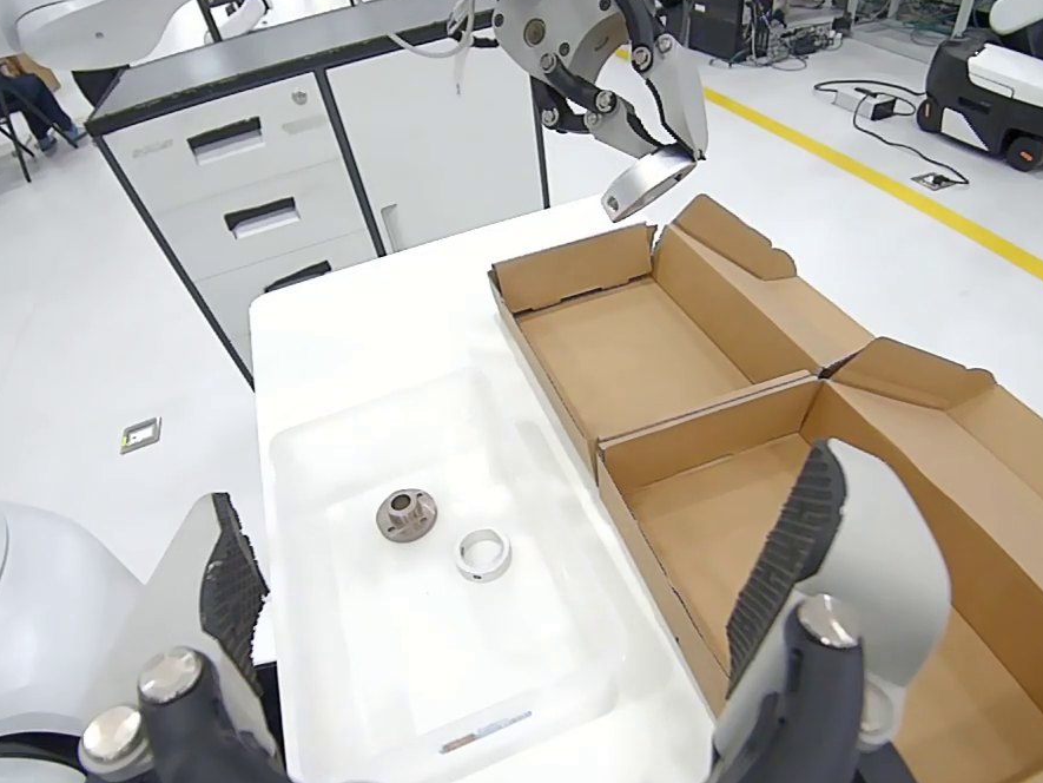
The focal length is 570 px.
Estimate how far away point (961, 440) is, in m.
0.54
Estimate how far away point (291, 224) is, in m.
1.06
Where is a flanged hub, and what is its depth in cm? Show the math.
Pixel: (406, 514)
Opposite edges: (379, 526), (436, 504)
Size in pixels = √((436 − 379)² + (526 − 504)²) = 61 px
True size ≈ 5.4 cm
Depth = focal length × true size / size in pixels = 570 × 5.4 / 61 = 50.5 cm
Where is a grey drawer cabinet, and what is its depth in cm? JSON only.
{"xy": [265, 177], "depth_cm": 99.0}
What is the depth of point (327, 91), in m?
0.93
